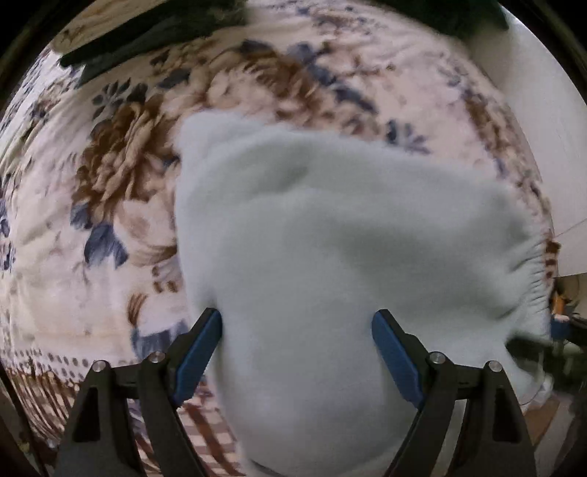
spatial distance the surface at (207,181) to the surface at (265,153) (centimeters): 4
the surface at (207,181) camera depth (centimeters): 13
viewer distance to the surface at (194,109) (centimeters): 18
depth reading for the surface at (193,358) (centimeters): 8
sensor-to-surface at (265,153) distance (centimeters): 14
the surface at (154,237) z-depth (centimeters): 17
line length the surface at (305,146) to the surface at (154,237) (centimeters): 14
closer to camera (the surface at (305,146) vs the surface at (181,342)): surface at (181,342)
